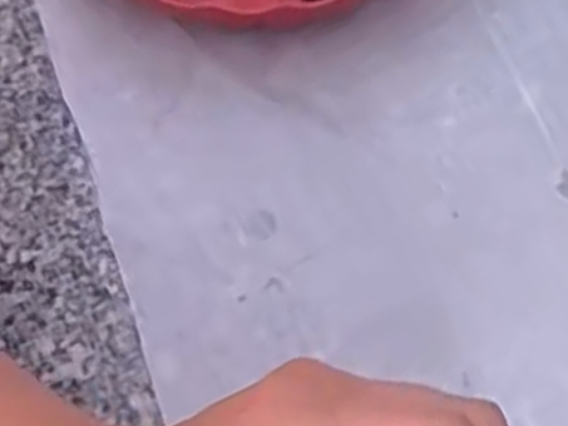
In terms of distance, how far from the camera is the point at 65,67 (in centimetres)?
47.1

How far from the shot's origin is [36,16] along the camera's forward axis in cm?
48.5

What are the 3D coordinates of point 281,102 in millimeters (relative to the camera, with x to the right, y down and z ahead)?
(-1, -55, 454)

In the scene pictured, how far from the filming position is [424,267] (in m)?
0.42

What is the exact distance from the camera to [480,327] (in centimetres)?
40.6

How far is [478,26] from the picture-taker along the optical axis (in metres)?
0.46

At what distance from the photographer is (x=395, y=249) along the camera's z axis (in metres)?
0.42

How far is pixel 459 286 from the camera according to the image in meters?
0.41

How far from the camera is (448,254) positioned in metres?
0.42

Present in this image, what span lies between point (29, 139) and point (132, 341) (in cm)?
11.6

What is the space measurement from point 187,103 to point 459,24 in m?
0.14

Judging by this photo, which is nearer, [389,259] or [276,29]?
[389,259]

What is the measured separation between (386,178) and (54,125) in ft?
0.54

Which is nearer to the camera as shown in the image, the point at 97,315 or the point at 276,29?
the point at 97,315

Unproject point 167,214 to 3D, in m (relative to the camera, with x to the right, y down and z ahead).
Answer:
(-0.054, 0.001, 0.436)

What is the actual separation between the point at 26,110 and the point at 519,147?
0.24 metres

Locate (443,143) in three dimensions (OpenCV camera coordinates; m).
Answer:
(0.077, -0.034, 0.442)

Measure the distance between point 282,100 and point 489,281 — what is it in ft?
0.44

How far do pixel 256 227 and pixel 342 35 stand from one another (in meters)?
0.11

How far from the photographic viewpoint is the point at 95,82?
463 millimetres
